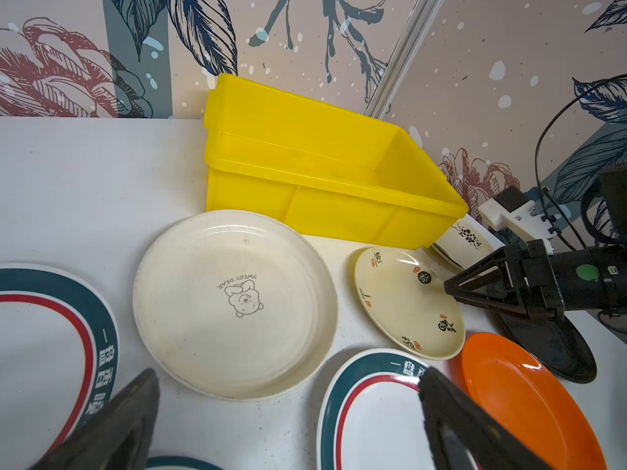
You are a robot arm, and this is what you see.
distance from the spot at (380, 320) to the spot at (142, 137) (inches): 16.8
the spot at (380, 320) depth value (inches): 13.1
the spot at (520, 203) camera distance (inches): 13.6
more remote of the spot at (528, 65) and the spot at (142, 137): spot at (528, 65)
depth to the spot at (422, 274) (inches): 16.5
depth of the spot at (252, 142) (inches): 18.9
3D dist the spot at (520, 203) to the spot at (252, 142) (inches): 16.0
